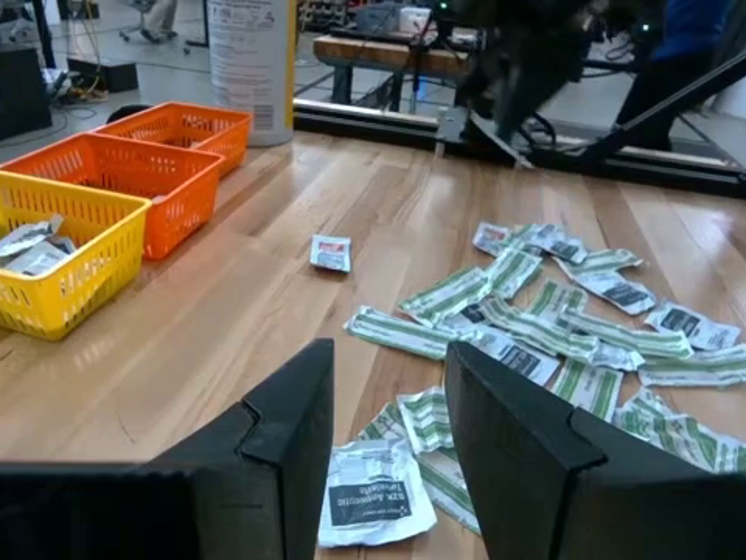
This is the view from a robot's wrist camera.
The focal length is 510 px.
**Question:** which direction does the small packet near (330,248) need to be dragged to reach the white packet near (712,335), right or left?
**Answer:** right

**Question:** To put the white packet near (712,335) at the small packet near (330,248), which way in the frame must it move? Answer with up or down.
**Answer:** up

